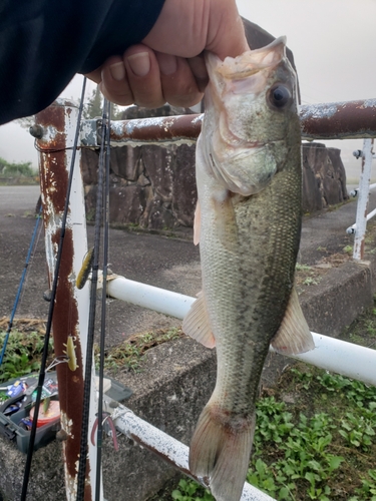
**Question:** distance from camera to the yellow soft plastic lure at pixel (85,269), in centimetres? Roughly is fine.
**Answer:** Roughly 95 centimetres.

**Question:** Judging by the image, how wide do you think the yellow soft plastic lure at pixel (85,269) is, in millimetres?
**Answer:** Approximately 15 millimetres.

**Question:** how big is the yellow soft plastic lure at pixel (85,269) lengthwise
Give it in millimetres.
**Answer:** Roughly 65 millimetres at its longest.

